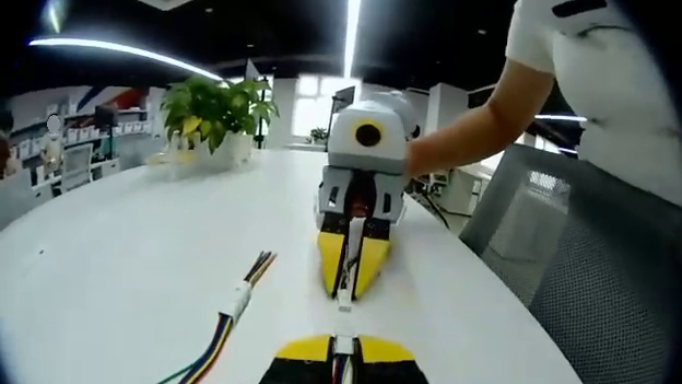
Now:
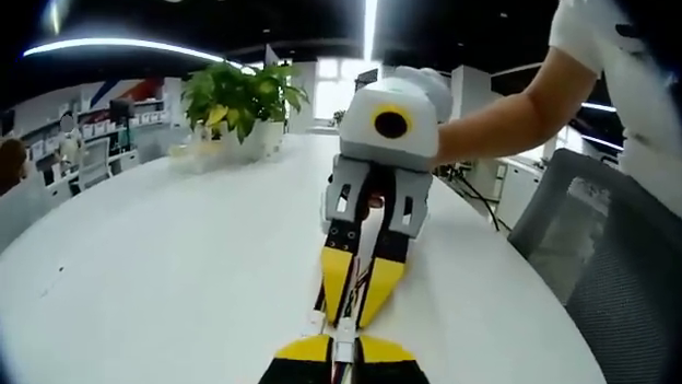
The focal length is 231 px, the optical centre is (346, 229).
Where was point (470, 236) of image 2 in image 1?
[416, 234]
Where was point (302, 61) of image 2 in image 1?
[283, 78]
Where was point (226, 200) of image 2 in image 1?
[192, 203]
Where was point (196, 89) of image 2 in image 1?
[175, 100]
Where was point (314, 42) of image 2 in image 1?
[295, 58]
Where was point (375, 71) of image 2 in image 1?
[352, 89]
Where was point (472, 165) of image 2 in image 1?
[447, 181]
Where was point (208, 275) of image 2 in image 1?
[165, 258]
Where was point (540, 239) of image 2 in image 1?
[492, 234]
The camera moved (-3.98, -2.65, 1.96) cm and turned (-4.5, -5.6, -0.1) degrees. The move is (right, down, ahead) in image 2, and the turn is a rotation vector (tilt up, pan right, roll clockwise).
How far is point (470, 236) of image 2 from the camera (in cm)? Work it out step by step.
In image 1: (416, 234)
Lens distortion: too large to triangulate
Depth ≈ 27.6 cm
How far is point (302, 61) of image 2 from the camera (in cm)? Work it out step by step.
In image 1: (283, 78)
Lens distortion: too large to triangulate
Depth ≈ 467.5 cm
